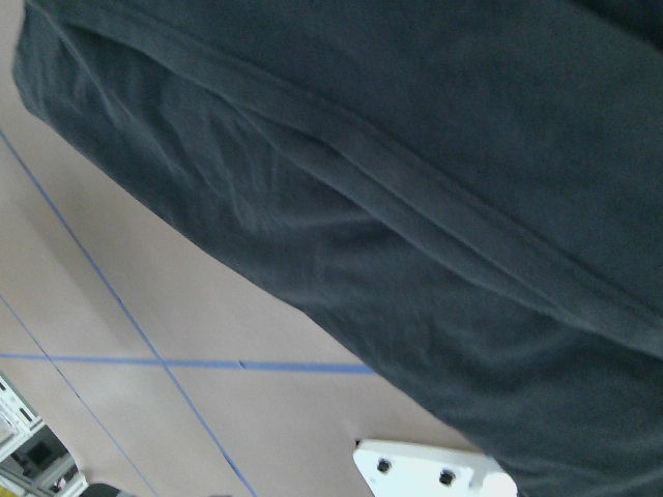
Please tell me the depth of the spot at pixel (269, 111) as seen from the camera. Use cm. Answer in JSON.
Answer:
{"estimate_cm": 27.2}
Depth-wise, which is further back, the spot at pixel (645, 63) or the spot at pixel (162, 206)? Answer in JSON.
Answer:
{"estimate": "spot at pixel (162, 206)"}
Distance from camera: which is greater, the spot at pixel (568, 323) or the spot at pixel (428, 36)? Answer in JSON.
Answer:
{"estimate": "spot at pixel (568, 323)"}
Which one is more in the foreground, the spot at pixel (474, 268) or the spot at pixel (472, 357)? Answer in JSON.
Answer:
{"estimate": "spot at pixel (474, 268)"}
